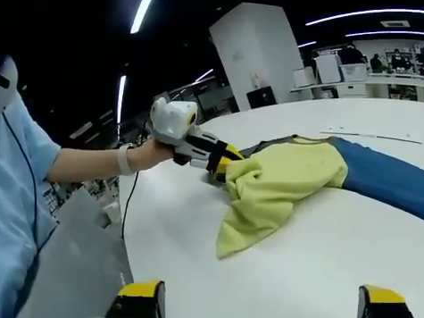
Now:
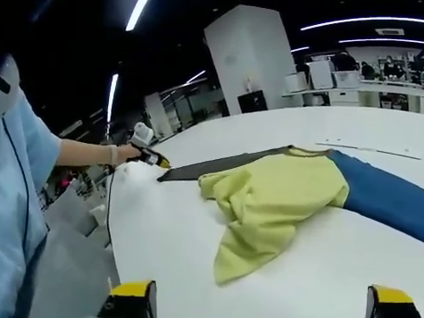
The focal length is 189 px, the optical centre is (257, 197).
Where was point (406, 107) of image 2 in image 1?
[415, 99]
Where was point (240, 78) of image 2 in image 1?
[248, 74]
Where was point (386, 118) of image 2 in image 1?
[390, 107]
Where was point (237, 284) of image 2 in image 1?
[237, 258]
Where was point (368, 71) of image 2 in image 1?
[376, 65]
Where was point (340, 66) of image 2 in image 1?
[347, 60]
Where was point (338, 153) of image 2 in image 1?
[340, 139]
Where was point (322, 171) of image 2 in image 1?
[323, 155]
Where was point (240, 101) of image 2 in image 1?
[249, 97]
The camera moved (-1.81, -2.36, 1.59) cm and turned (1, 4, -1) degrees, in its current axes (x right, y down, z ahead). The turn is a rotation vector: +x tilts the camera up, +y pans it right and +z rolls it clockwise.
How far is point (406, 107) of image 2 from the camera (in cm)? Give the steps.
Match in image 1: (415, 99)
Lens distortion: too large to triangulate
Depth by eye ≈ 302.8 cm
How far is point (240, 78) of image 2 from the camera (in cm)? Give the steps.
Match in image 1: (248, 74)
Lens distortion: too large to triangulate
Depth by eye ≈ 254.6 cm
